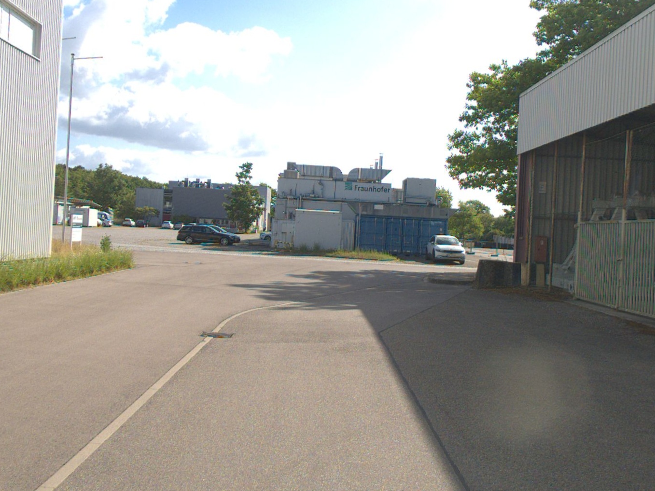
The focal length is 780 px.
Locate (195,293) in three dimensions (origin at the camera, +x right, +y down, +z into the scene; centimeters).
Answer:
(-302, 103, 1781)

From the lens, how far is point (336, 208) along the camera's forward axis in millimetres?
58323

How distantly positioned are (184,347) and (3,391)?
3442 mm

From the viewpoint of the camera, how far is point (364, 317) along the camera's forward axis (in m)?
14.1

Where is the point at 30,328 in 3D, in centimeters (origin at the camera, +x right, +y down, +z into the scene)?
(-421, 112, 1102)

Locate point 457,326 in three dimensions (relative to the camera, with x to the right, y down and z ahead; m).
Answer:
(2.17, 1.29, 13.10)

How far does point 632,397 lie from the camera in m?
7.71

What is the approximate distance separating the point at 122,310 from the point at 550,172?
1502 centimetres

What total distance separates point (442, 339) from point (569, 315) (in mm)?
5061

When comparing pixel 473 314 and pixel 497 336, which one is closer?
pixel 497 336

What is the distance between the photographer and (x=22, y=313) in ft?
40.7

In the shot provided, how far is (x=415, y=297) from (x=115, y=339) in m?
9.82

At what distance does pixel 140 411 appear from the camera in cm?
666

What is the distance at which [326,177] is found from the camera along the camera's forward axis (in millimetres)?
64755

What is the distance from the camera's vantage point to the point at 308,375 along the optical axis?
855 cm

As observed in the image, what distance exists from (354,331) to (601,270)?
312 inches

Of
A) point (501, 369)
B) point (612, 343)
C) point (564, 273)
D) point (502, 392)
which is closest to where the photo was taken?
point (502, 392)

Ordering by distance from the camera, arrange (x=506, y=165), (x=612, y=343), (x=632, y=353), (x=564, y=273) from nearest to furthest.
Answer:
(x=632, y=353), (x=612, y=343), (x=564, y=273), (x=506, y=165)

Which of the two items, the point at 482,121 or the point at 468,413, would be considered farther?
the point at 482,121

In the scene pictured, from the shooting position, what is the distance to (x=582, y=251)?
18.9m

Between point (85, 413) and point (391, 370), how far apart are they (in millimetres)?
3558

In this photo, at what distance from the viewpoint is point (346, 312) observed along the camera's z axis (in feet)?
49.2

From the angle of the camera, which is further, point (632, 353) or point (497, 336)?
point (497, 336)
